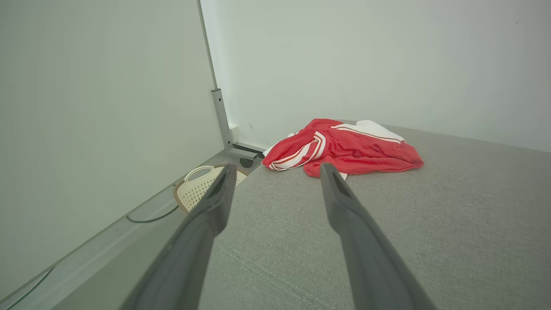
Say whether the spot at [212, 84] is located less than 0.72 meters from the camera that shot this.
No

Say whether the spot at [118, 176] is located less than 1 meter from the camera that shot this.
Yes

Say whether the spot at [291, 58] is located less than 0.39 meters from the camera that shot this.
No

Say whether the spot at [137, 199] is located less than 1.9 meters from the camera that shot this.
Yes

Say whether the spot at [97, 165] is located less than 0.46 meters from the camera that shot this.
No

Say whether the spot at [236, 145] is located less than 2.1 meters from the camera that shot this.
Yes

